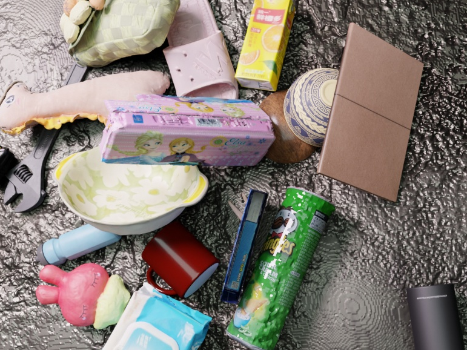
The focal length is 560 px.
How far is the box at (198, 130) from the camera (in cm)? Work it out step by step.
Edge pixels: (102, 131), (275, 137)
Physical span ≈ 23.4 cm
Span in pixels = √((275 − 102)² + (137 − 131)²) = 173 px
Distance = focal length × physical span ÷ span in pixels = 560 × 23.4 ÷ 173 = 75.7 cm
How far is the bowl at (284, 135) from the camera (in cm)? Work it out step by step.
Edge pixels: (265, 98), (298, 162)
Physical span ≈ 10.6 cm
Span in pixels = √((298 − 265)² + (162 − 98)²) = 72 px
Distance = focal length × physical span ÷ span in pixels = 560 × 10.6 ÷ 72 = 82.4 cm
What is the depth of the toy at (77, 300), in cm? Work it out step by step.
Edge pixels: (35, 294), (130, 295)
Physical span ≈ 13.6 cm
Span in pixels = √((130 − 35)² + (295 − 294)²) = 95 px
Distance = focal length × physical span ÷ span in pixels = 560 × 13.6 ÷ 95 = 80.2 cm
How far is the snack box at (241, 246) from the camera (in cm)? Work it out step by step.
Edge pixels: (259, 191), (227, 302)
Physical span ≈ 15.7 cm
Span in pixels = √((259 − 227)² + (302 − 191)²) = 116 px
Distance = focal length × physical span ÷ span in pixels = 560 × 15.7 ÷ 116 = 75.8 cm
